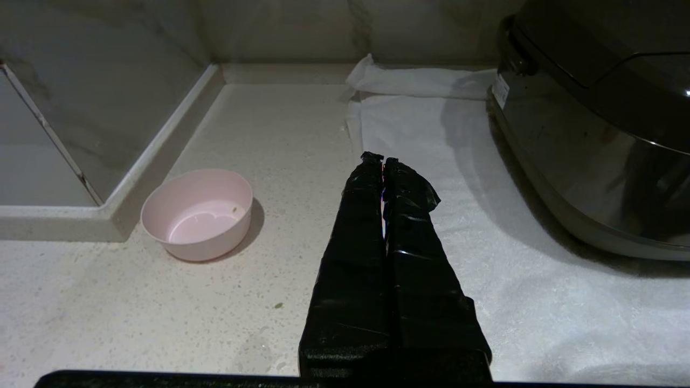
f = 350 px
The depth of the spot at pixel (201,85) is 587 mm.
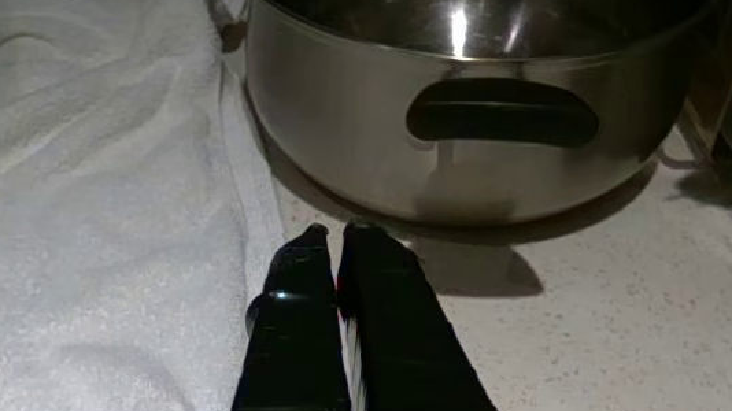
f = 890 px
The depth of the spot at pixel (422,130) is 355 mm.
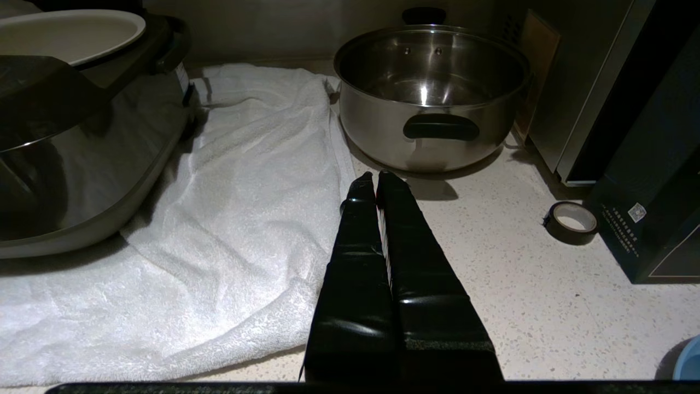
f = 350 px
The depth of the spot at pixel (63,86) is 287 mm.
